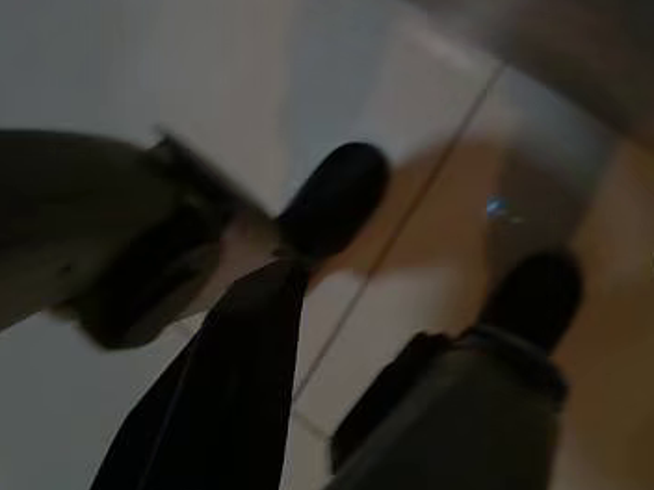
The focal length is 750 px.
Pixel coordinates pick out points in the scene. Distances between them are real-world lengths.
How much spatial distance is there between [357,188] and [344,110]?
7.4 cm

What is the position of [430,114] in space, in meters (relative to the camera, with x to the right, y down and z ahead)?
(0.091, -0.118, 0.646)

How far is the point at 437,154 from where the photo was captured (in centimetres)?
64.6

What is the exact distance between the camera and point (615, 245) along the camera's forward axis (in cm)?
59.8

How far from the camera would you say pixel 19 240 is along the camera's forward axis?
271 mm

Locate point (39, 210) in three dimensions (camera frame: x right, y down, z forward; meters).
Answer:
(-0.102, -0.014, 0.283)

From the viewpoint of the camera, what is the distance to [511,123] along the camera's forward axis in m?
0.620

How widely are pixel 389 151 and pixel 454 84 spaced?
83 millimetres

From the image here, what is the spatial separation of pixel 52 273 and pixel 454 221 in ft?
1.359

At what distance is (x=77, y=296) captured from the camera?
333 millimetres

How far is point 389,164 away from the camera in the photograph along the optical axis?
66.3 cm

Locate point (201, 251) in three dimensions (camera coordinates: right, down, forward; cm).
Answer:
(-5.8, 0.1, 36.5)

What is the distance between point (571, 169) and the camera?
60.6cm

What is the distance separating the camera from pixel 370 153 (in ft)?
2.190

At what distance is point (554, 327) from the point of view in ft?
1.945

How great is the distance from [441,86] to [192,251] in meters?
0.354
